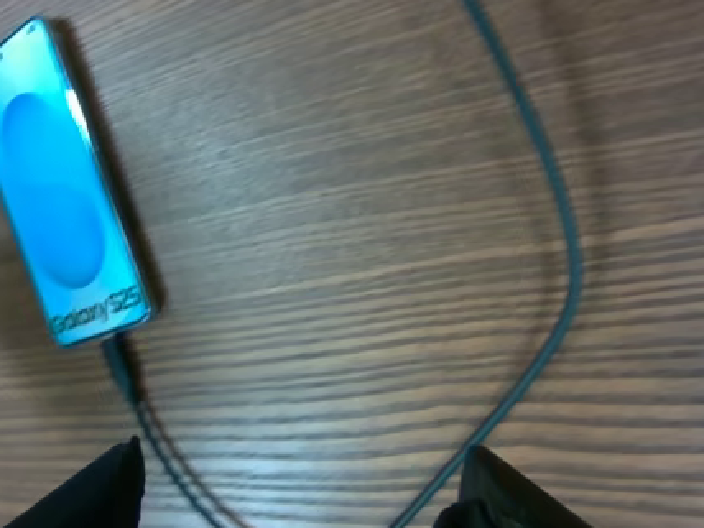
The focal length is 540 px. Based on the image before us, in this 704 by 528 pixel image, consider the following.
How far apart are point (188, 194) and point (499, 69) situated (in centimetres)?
12.9

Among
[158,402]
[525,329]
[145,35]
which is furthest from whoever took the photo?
[158,402]

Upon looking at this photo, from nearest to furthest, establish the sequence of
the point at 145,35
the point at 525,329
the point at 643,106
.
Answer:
the point at 643,106 → the point at 525,329 → the point at 145,35

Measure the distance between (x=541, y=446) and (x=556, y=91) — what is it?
0.119 m

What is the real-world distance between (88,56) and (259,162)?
98 millimetres

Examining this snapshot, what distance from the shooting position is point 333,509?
0.737ft

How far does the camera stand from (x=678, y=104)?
163 millimetres

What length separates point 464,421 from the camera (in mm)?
199

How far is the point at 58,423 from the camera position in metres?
0.274

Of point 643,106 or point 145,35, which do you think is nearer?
point 643,106

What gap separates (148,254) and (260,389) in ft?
0.259

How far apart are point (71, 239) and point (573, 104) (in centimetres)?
21.2

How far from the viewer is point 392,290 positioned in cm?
20.0

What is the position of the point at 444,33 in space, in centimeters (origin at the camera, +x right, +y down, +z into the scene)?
(3.0, -7.5, 17.9)

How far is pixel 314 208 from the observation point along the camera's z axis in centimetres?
20.4

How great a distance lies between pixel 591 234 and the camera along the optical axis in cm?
17.5

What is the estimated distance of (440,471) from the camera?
20.5 cm

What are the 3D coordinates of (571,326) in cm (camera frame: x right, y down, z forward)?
(7.1, 2.1, 18.2)

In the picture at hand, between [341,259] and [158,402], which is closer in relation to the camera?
[341,259]

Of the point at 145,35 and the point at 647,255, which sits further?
the point at 145,35

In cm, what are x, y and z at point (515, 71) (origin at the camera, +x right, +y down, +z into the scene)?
(5.1, -6.1, 17.4)

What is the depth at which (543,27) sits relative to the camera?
0.558ft

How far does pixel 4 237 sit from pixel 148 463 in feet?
0.461
